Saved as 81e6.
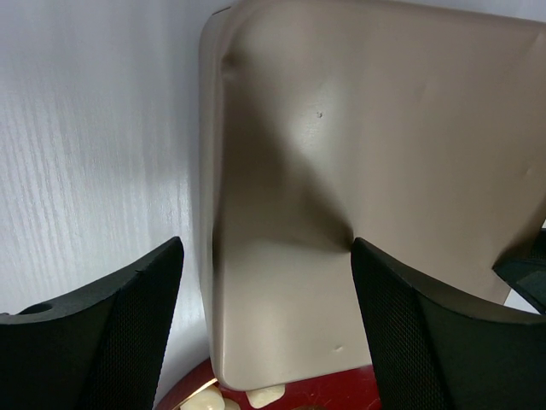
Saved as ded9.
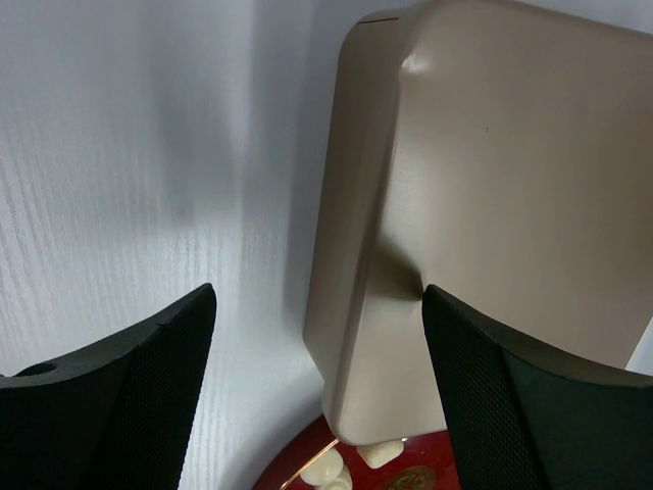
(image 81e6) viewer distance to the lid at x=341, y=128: 123 millimetres
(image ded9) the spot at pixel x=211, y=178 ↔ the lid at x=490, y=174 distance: 111 millimetres
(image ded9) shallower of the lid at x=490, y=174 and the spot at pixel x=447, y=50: The spot at pixel x=447, y=50
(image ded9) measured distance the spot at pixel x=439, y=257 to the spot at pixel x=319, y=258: 63 millimetres
